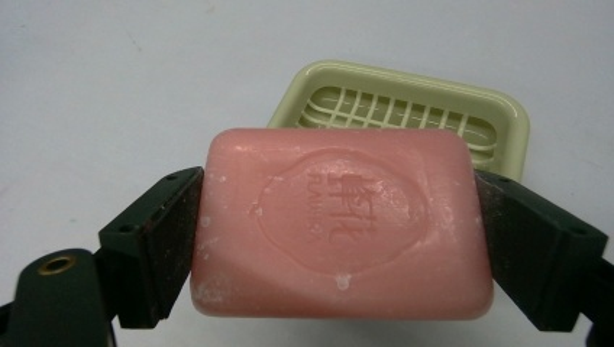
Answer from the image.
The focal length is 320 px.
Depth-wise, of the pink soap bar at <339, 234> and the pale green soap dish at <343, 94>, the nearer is the pink soap bar.
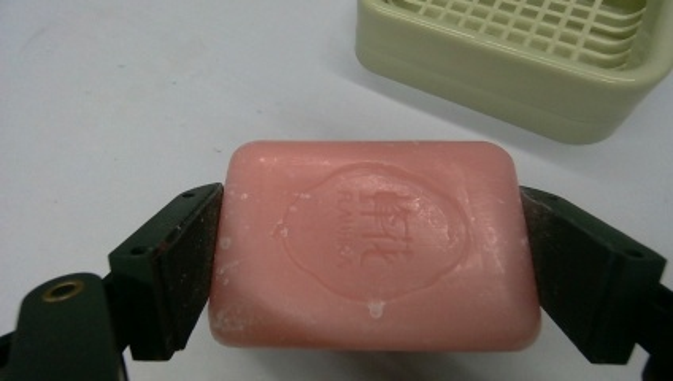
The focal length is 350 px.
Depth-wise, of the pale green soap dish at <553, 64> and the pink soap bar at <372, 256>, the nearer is the pink soap bar.
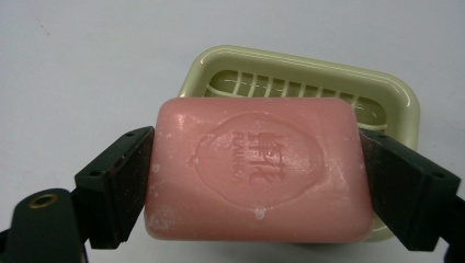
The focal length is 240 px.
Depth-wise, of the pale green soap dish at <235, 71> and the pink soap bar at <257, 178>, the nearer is the pink soap bar.
